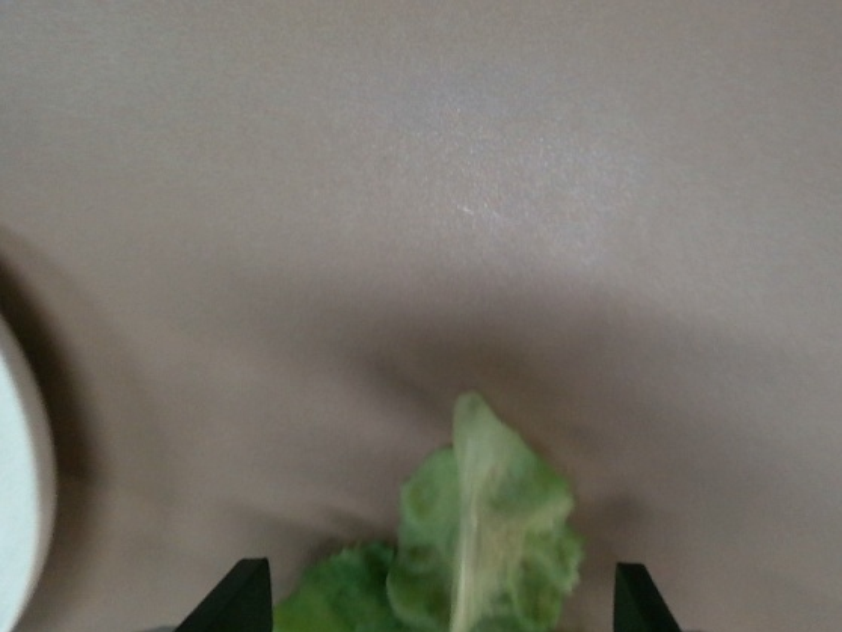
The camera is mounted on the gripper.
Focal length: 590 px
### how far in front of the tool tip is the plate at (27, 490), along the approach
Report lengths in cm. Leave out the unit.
2

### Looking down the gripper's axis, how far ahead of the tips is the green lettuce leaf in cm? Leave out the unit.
2

